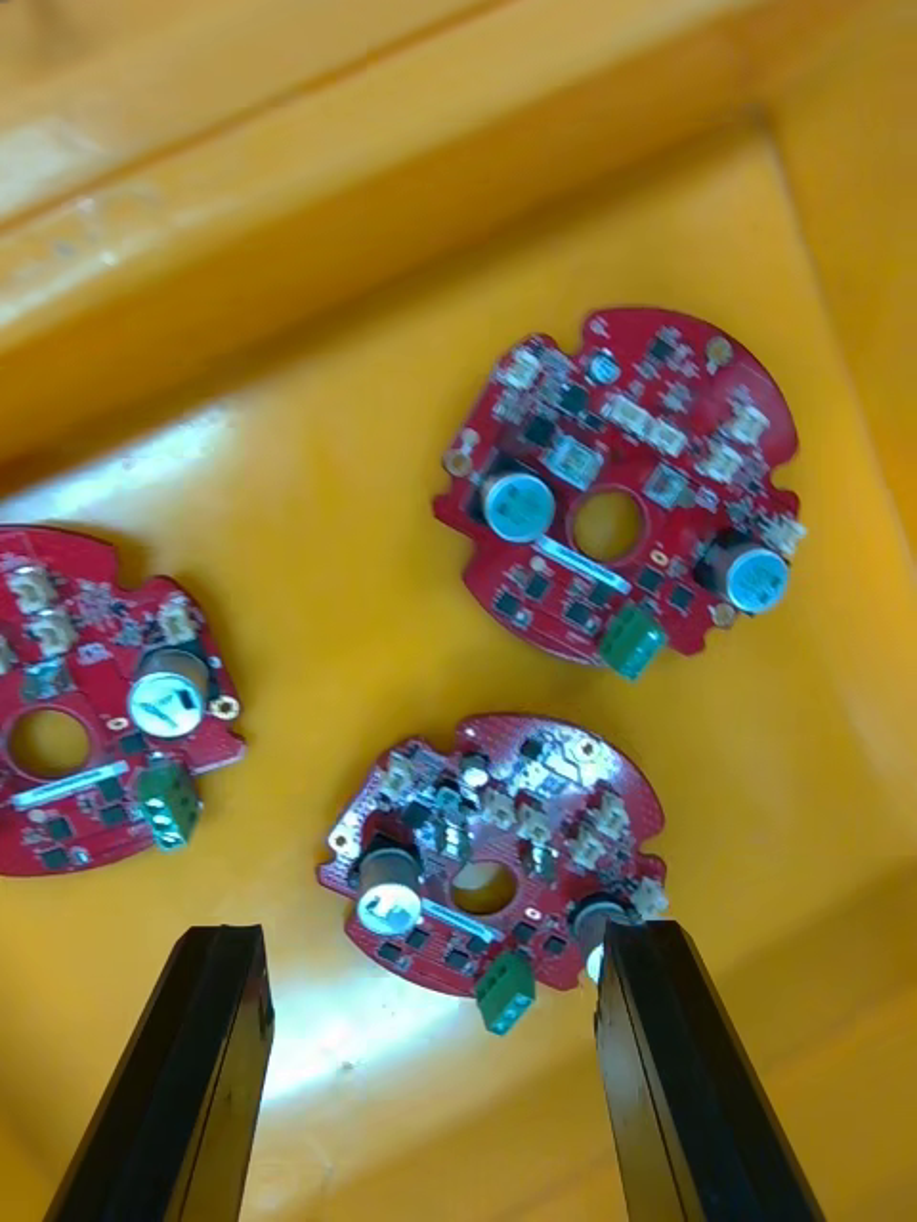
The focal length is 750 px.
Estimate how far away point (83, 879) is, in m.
0.20
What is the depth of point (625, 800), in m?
0.20
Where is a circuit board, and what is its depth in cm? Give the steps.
Pixel: (698, 440)
Endpoints: (474, 554), (789, 418)
Size in the image = sqrt((789 - 474)**2 + (554 - 418)**2) = 343 px
Physical size ~ 8.6 cm
Distance from the camera = focal length * physical size / size in the image = 750 * 8.6 / 343 = 18.8 cm
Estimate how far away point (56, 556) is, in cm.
16.8
